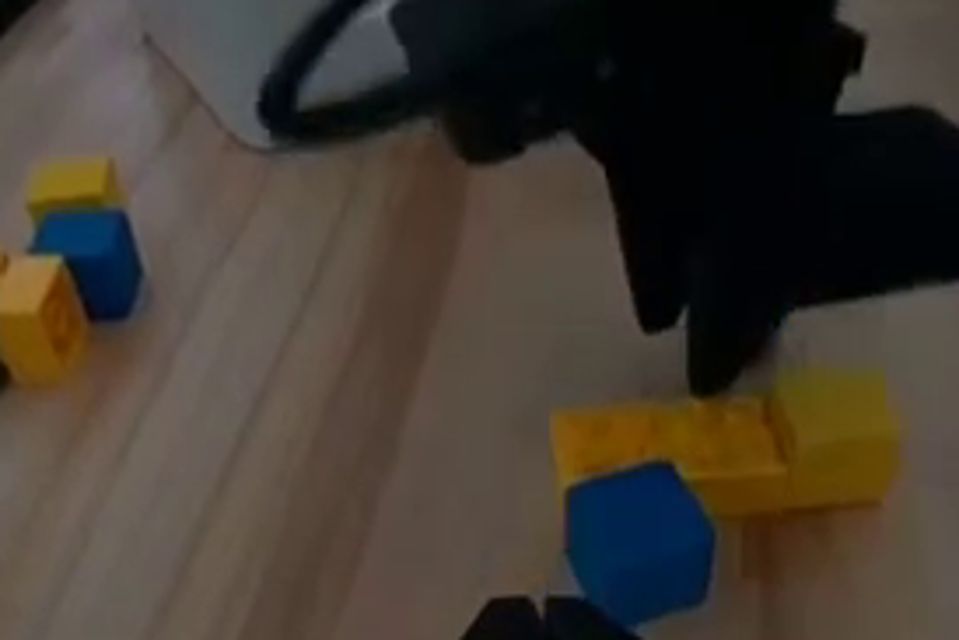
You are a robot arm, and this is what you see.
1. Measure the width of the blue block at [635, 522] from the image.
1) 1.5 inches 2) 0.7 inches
1
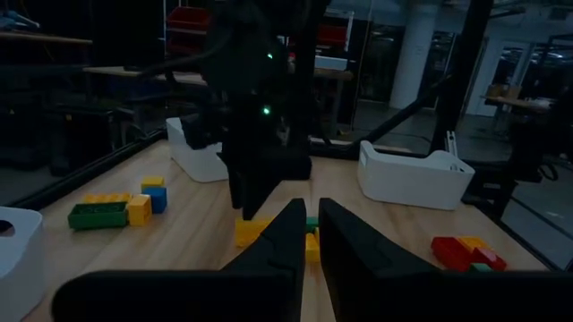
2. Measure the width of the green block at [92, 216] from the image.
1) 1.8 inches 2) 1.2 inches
2
